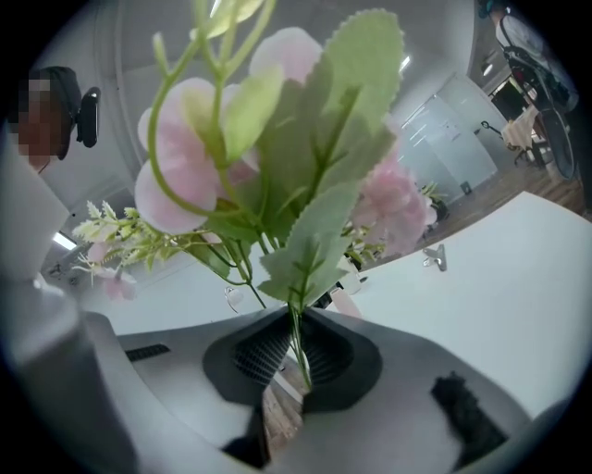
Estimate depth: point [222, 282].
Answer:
8.5 feet or so.
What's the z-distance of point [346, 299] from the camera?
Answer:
That's 1.3 feet.
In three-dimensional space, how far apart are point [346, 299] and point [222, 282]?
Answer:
My estimate is 9.4 feet.
